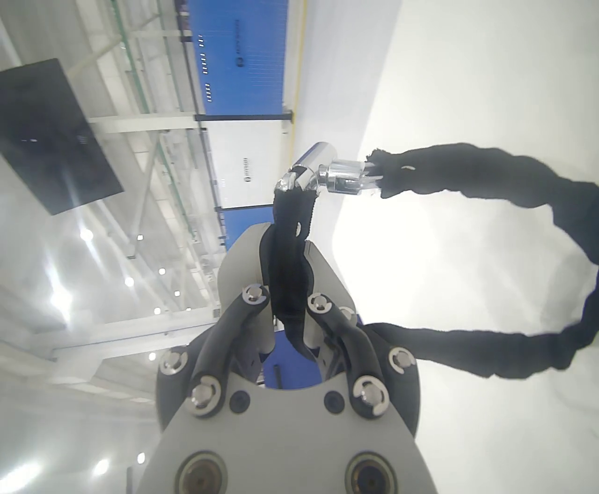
Between the spot at (x=245, y=80) and the spot at (x=348, y=47), how far is it in meters? No need to be exact. Answer: 1.4
Compute the depth of the spot at (x=82, y=371) in camera coordinates. (in meters) No need to be exact. Answer: 3.1
If you stretched a string from the spot at (x=178, y=296) straight to the spot at (x=275, y=68), how long would it be in meters? No need to be exact. Answer: 5.2
Is the spot at (x=245, y=80) less than 1.3 m out from the lens? Yes or no? Answer: No.
Calculate the distance from the spot at (x=84, y=120) to the spot at (x=82, y=371). (in meters) No need to be exact. Answer: 3.5
Give me the depth of the spot at (x=275, y=68). (in meters) No need to be exact. Answer: 2.4
Give me the depth of the spot at (x=178, y=296). (in meters) No need to be exact. Answer: 5.6
What depth does the camera see the spot at (x=84, y=120) at in meters? No need to be exact. Answer: 2.4
